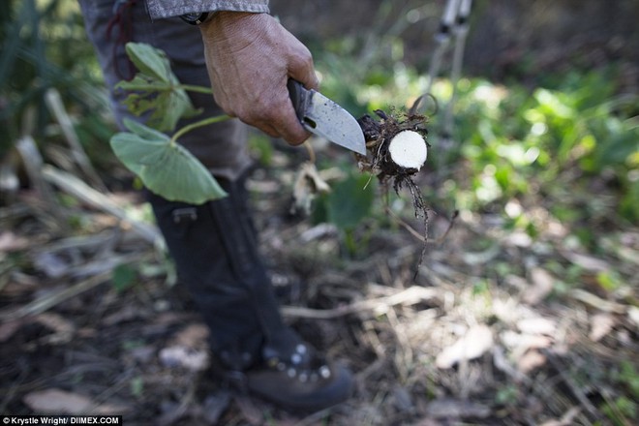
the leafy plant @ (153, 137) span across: 136 millimetres
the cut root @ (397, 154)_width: 75 millimetres
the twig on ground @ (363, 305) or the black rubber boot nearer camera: the black rubber boot
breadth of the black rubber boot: 111 millimetres
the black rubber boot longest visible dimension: 405 millimetres
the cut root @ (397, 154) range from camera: 612 millimetres
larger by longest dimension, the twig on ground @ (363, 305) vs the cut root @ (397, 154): the twig on ground
